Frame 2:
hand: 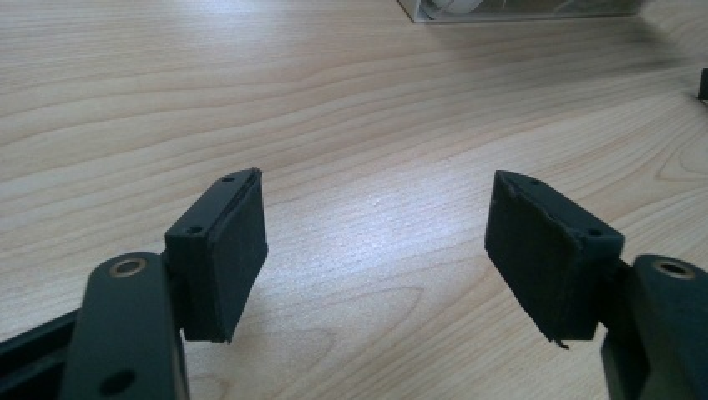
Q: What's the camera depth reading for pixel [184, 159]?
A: 14.9 cm
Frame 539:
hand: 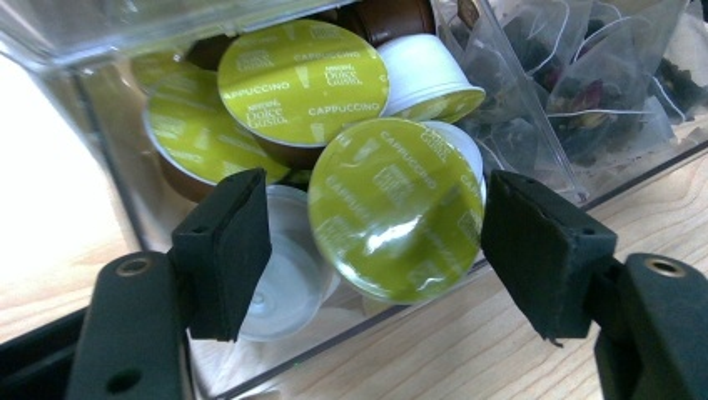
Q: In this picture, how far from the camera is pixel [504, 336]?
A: 16.8 cm
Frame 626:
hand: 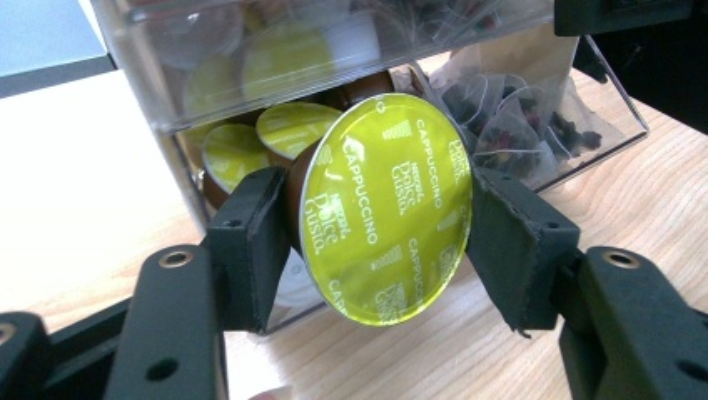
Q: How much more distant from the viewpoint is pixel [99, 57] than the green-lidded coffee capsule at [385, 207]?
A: 33.1 cm
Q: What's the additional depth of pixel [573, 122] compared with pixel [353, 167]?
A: 17.4 cm
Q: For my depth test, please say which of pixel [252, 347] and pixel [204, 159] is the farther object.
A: pixel [252, 347]
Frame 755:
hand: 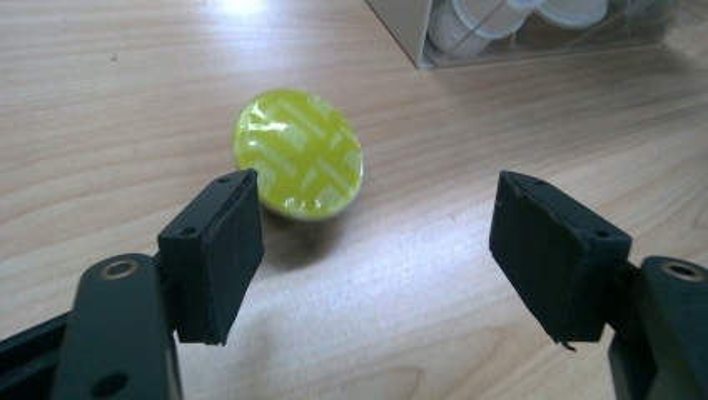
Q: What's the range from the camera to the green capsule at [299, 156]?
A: 13.4 cm
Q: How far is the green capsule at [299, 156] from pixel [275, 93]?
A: 2.6 cm
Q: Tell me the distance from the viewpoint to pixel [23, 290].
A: 12.5 cm
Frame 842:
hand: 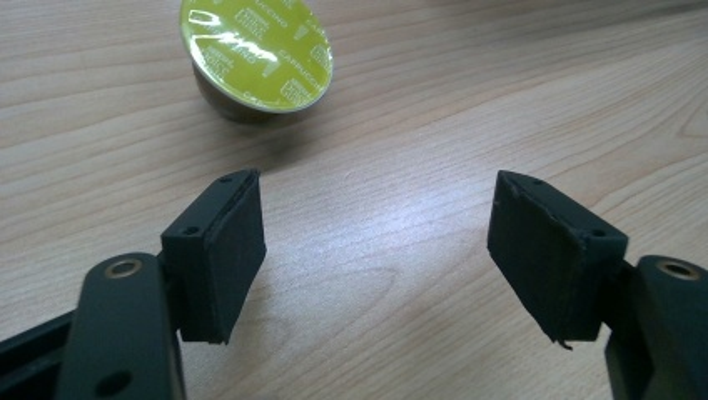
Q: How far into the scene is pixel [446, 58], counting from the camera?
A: 18.8 cm
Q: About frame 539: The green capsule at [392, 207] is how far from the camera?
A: 9.9 cm
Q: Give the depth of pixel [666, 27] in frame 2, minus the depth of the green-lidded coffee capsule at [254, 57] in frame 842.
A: 22.1 cm
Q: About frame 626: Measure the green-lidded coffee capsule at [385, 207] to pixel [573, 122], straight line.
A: 23.1 cm
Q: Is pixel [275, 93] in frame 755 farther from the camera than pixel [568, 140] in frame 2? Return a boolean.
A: false
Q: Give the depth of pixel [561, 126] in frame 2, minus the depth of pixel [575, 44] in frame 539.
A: 5.0 cm
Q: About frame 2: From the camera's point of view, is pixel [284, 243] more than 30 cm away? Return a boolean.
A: false
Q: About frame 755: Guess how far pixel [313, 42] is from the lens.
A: 23.7 cm
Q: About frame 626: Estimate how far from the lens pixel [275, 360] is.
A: 20.4 cm
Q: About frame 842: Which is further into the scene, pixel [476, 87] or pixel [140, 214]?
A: pixel [476, 87]
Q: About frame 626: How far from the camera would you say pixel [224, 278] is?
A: 6.9 cm
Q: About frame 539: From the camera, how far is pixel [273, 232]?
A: 11.1 cm
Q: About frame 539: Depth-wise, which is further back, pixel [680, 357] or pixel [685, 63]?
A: pixel [685, 63]
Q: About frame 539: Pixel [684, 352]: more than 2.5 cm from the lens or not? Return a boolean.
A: true
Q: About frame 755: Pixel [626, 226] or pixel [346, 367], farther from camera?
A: pixel [626, 226]
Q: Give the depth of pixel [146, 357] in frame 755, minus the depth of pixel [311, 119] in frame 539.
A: -5.4 cm
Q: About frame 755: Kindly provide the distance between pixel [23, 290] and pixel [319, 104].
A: 12.5 cm
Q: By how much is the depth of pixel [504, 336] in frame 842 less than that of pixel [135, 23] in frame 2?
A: 6.3 cm
